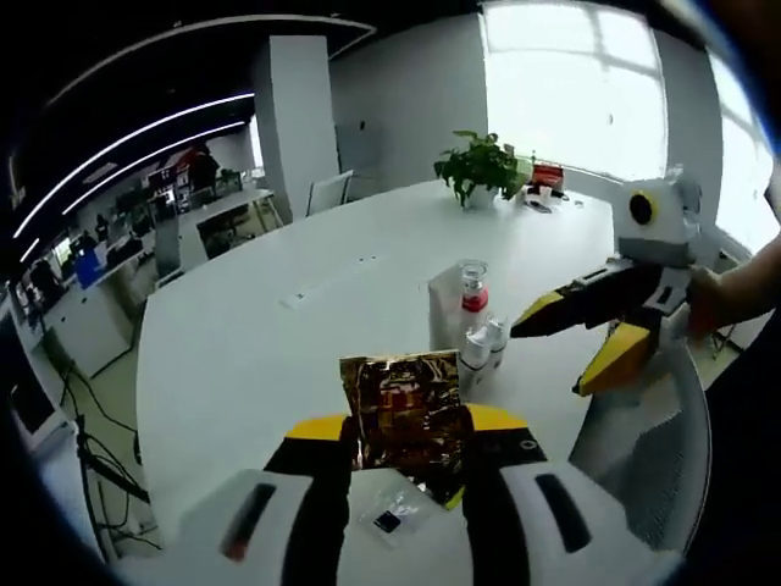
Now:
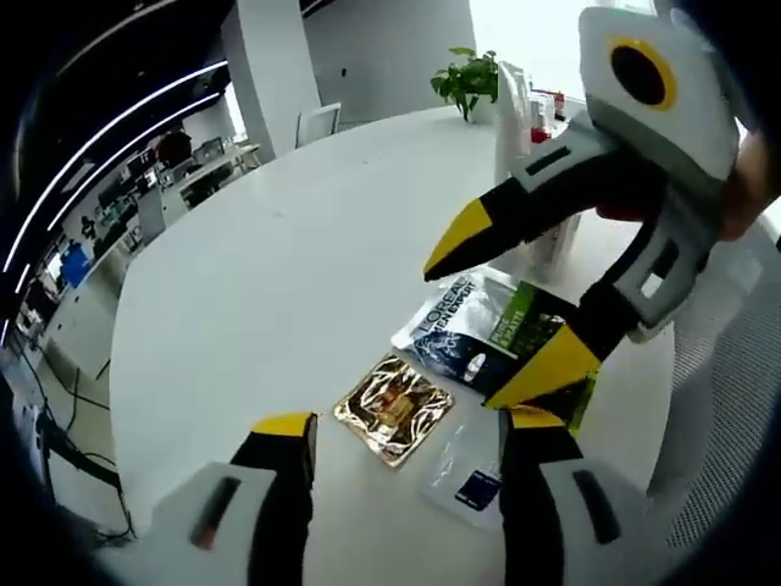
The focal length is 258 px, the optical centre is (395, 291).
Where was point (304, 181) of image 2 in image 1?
[310, 268]
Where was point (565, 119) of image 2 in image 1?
[563, 194]
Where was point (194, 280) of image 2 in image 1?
[217, 347]
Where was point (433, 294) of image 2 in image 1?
hidden
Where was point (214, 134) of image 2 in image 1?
[234, 163]
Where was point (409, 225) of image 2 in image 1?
[382, 341]
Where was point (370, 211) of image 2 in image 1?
[357, 321]
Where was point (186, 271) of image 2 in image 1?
[208, 335]
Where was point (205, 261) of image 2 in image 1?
[226, 332]
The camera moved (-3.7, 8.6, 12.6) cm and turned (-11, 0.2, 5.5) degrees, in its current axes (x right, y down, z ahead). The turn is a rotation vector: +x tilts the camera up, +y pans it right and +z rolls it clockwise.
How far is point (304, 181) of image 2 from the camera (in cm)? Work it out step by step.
In image 1: (310, 268)
Lens distortion: too large to triangulate
Estimated depth ≈ 52.7 cm
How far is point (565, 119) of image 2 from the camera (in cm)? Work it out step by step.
In image 1: (563, 194)
Lens distortion: too large to triangulate
Estimated depth ≈ 101.3 cm
